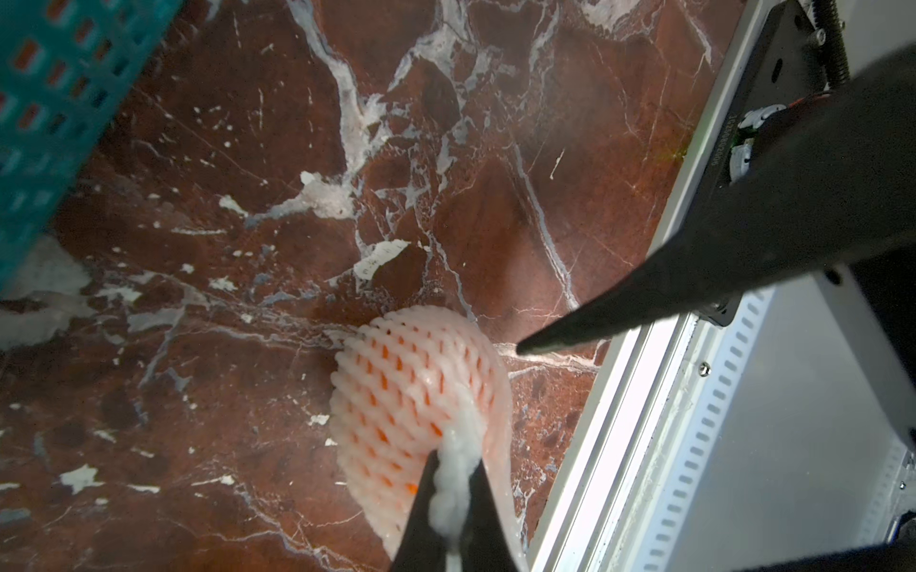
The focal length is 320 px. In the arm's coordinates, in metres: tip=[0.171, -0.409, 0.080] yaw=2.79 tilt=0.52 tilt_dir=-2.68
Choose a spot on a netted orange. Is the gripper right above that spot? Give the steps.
Netted orange: at (396, 392)
Going straight down, the gripper lands at: (406, 381)
Error right in the picture ≈ -0.015 m
Error up in the picture ≈ 0.020 m (as if seen from straight overhead; perspective puts the point's pixel below the landing spot)
Picture right, in the arm's axes = (cos(yaw), sin(yaw)) = (cos(2.79), sin(2.79)) = (-0.939, 0.344)
Picture up, in the arm's axes = (-sin(yaw), cos(yaw)) = (-0.344, -0.939)
Move = error right × picture right + error up × picture up = -0.015 × (-0.939, 0.344) + 0.020 × (-0.344, -0.939) = (0.007, -0.024) m
Target = tip + move = (0.171, -0.409) + (0.007, -0.024) = (0.178, -0.433) m
Length of the move = √(0.007² + (-0.024)²) = 0.025 m
Lined up (within 0.02 m)? 0.025 ≥ 0.02, so no
